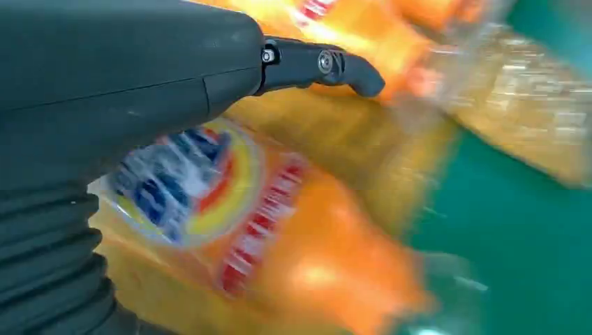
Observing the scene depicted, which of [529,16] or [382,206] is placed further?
[529,16]

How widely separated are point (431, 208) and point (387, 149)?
0.160 ft

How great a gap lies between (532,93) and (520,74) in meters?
0.019

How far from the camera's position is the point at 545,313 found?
0.186 m

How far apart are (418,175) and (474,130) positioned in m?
0.063

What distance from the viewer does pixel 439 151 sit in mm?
216

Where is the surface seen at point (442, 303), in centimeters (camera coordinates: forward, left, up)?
(17.7, -8.4, -8.1)

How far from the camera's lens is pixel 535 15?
0.286 metres

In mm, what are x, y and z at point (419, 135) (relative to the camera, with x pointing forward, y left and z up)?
(217, -85, 25)

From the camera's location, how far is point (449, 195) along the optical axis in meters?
0.204

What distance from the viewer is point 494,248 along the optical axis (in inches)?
7.71

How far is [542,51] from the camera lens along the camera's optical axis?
0.853 ft

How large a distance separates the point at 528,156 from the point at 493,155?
0.087ft

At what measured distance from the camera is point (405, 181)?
0.665ft

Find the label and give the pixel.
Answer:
(188, 184)

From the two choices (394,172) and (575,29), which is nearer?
(394,172)

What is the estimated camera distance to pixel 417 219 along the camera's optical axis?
0.194m
